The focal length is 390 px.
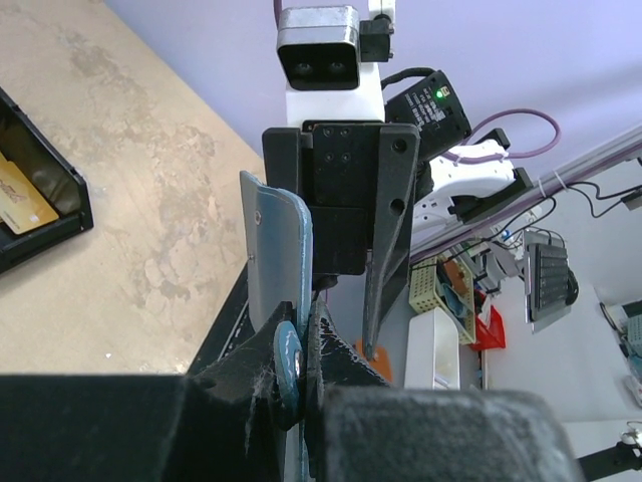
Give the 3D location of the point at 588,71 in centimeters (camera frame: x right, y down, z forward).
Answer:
(45.4, -29.9, 66.8)

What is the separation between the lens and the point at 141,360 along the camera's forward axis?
0.493m

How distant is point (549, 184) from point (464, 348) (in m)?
2.533

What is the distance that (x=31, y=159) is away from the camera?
18.10 inches

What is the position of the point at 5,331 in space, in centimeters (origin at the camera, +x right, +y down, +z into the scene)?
(-33.7, 9.2, 40.5)

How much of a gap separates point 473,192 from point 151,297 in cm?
45.3

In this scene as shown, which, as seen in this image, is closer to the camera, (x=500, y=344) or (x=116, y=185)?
(x=116, y=185)

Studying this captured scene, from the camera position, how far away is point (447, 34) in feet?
2.206

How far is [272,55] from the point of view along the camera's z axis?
0.760 meters

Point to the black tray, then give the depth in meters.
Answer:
[60,186], 0.463 meters

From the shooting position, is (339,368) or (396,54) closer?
(339,368)

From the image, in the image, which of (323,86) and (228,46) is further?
(228,46)

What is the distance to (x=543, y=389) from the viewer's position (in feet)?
8.631

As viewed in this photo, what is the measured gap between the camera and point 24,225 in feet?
1.482

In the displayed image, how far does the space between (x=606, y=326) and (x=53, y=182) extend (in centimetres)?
315.6

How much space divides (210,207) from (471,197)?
435 millimetres

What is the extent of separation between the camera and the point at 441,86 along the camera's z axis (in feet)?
0.922

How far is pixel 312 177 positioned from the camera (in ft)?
0.775
